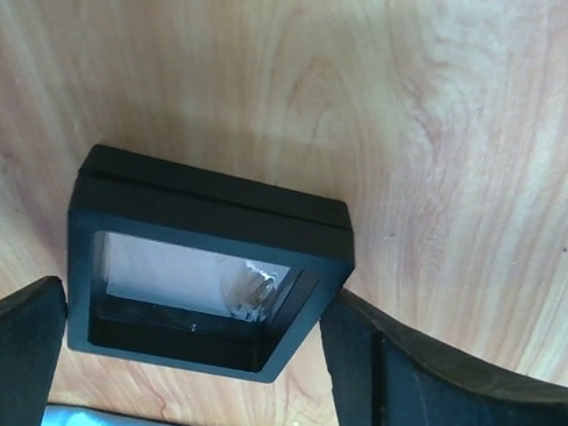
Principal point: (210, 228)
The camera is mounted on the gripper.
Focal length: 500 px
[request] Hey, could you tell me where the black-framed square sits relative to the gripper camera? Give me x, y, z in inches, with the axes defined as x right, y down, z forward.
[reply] (-0.1, 0.1, 4.6)
